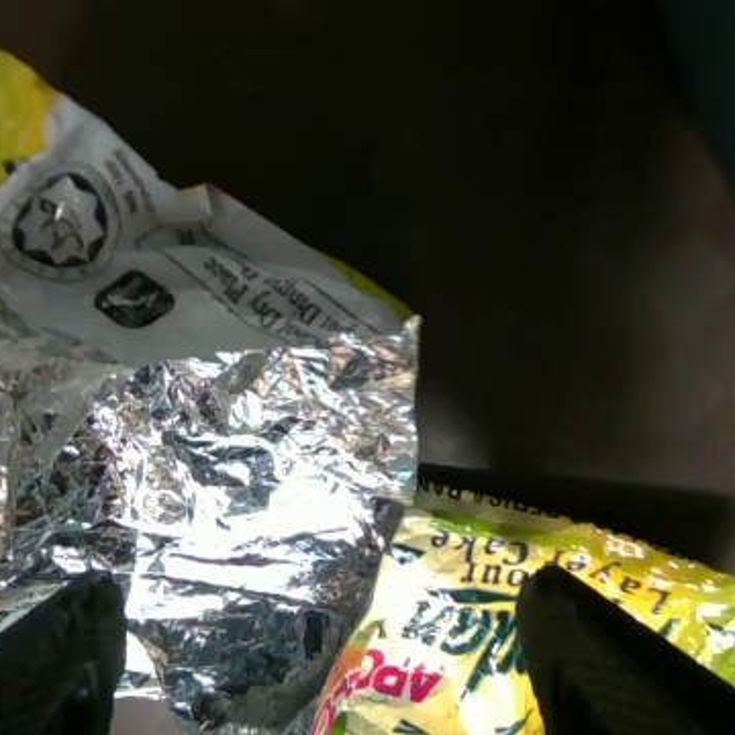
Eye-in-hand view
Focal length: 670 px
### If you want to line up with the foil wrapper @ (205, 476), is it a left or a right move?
left

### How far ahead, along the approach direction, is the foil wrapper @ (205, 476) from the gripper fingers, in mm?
roughly 8 millimeters

